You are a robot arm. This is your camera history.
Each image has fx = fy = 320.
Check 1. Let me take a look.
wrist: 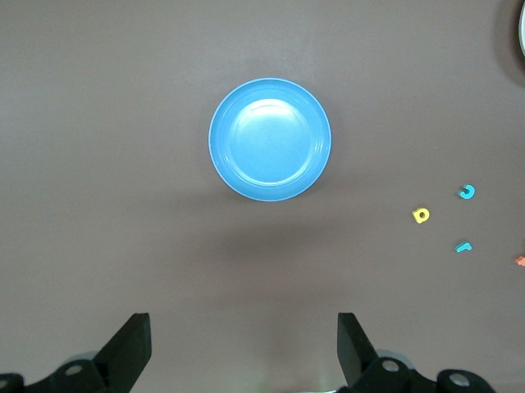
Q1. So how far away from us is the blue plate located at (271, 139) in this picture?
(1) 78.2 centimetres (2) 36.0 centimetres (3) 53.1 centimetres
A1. 3

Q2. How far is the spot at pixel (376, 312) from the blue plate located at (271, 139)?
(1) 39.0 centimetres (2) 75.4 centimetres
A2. 1

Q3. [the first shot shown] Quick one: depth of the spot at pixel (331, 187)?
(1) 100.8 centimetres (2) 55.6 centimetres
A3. 2

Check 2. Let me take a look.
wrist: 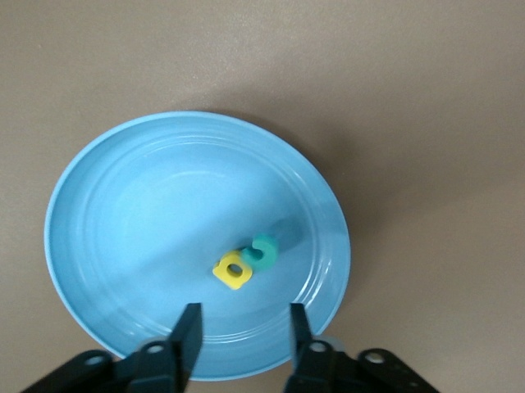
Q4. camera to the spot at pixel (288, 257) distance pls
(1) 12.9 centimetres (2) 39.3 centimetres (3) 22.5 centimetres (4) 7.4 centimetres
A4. 3

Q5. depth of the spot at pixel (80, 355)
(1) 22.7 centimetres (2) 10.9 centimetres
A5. 2

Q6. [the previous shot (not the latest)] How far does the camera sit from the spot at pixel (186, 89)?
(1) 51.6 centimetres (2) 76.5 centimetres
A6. 1

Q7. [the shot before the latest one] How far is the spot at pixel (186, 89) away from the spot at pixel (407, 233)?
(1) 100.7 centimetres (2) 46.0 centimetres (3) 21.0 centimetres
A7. 2

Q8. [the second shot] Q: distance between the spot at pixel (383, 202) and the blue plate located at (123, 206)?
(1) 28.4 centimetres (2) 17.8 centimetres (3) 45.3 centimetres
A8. 2

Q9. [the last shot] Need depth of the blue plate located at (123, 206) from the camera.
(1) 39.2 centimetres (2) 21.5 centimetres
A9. 2

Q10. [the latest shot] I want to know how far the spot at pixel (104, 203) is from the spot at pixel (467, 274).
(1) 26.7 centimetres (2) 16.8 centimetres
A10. 1

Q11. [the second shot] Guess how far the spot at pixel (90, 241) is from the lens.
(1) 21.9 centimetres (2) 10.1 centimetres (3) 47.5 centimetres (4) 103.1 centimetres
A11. 1

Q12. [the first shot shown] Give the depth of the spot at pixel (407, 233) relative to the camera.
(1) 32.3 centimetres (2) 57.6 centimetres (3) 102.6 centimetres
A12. 2

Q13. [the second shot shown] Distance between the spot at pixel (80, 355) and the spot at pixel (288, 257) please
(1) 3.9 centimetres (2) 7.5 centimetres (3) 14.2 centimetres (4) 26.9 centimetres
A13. 3

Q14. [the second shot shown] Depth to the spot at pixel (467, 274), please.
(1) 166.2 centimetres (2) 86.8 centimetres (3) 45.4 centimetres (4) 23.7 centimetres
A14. 4

